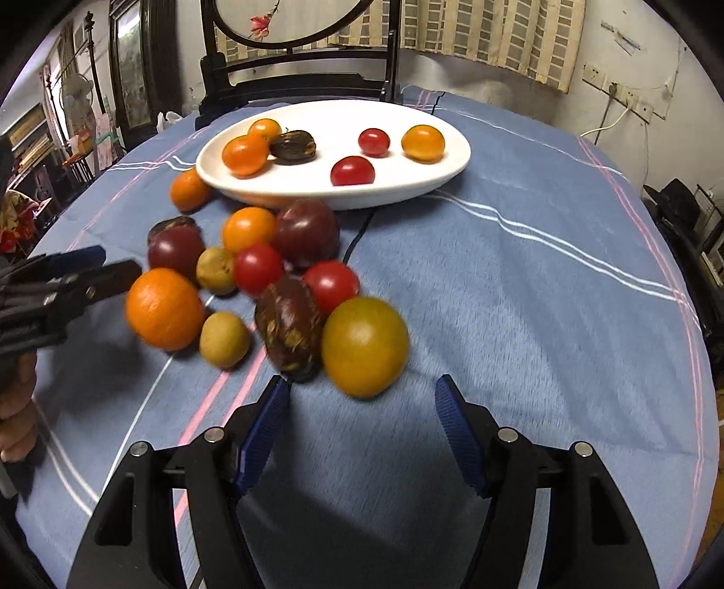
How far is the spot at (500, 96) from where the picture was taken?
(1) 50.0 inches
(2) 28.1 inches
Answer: 2
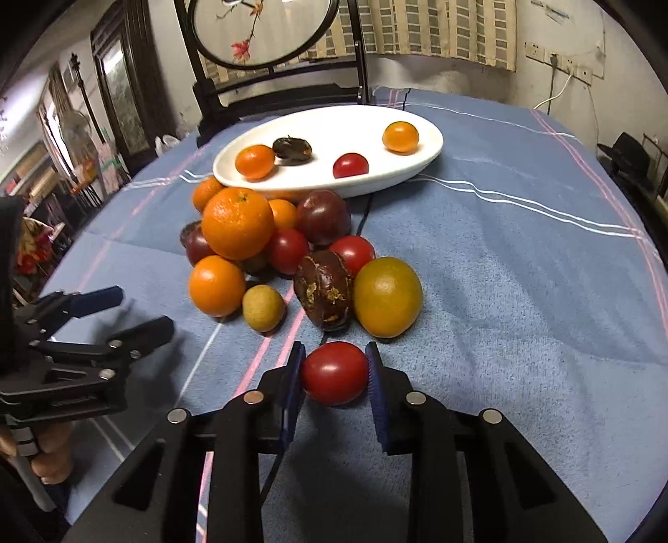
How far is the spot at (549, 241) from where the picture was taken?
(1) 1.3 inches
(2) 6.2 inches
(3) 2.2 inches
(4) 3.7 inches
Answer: 2
